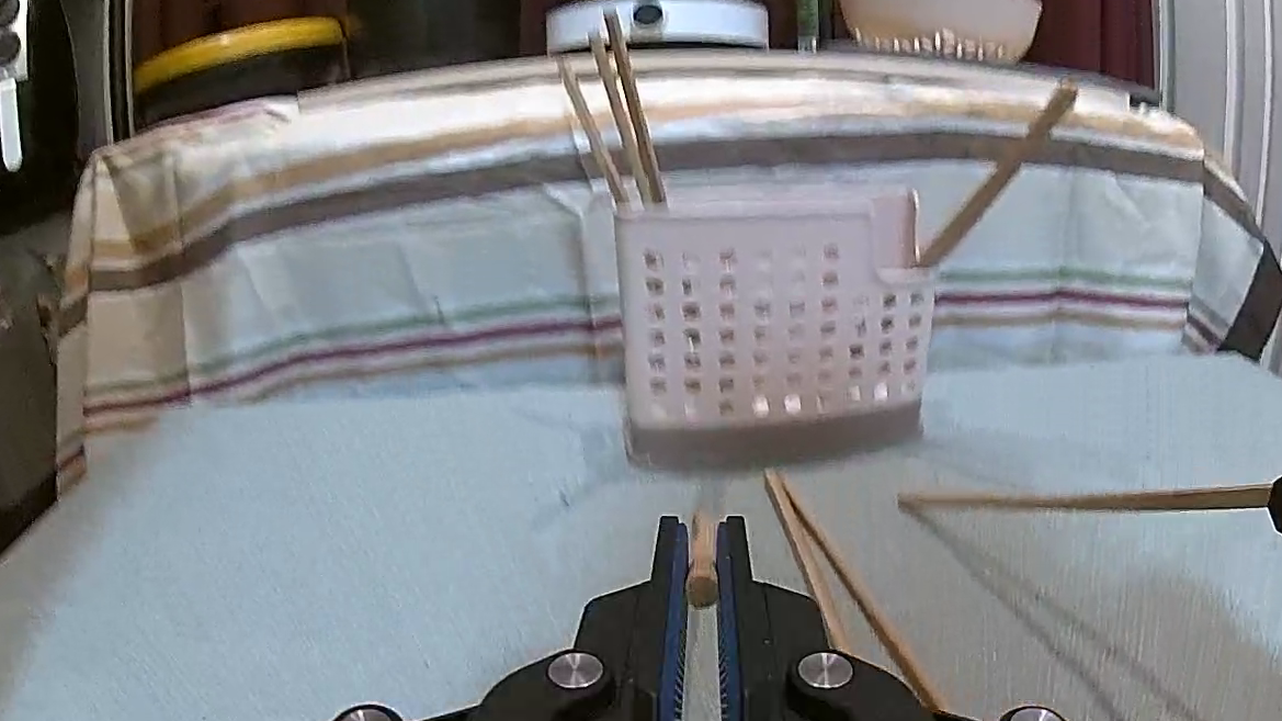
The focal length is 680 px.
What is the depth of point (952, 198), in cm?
55.7
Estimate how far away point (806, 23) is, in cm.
88.8
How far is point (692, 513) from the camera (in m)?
0.344
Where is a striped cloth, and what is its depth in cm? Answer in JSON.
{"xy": [400, 235], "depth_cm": 54.2}
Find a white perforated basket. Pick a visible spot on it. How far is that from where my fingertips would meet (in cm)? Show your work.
Where the fingertips would meet: pixel (702, 548), depth ≈ 13.1 cm
White perforated basket: pixel (778, 314), depth ≈ 36.7 cm
Forward = object depth - fingertip depth = 36.7 - 13.1 = 23.6 cm
Right of the fingertips ≈ 4.1 cm
Down from the fingertips ≈ -6.6 cm
Straight-line distance = √(forward² + right² + down²) = √(23.6² + 4.1² + (-6.6)²) = 24.8 cm
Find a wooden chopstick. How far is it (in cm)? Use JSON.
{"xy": [1064, 96], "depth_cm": 29.4}
